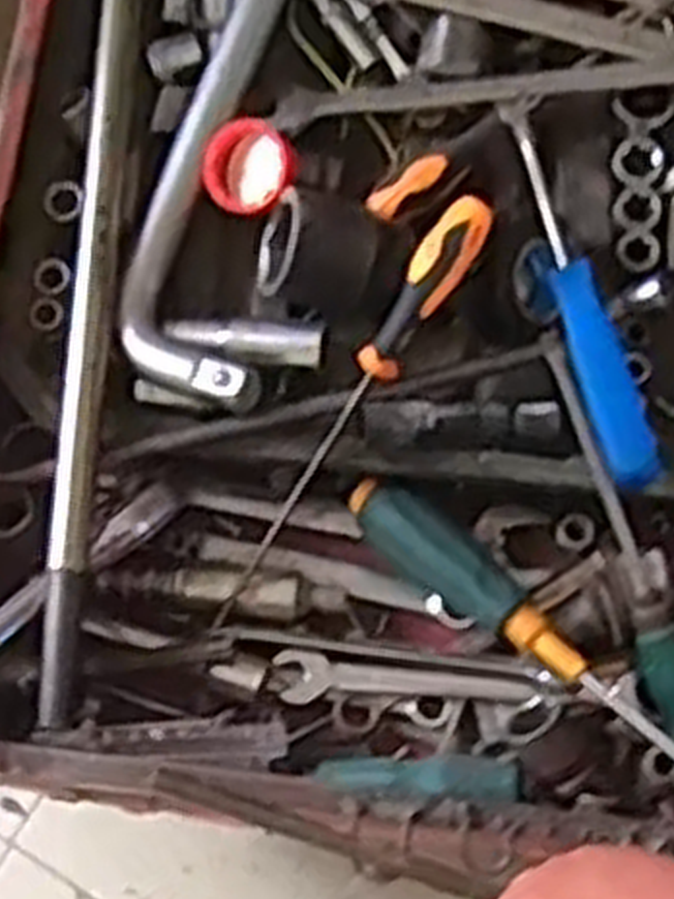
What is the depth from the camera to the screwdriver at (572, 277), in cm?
64.7
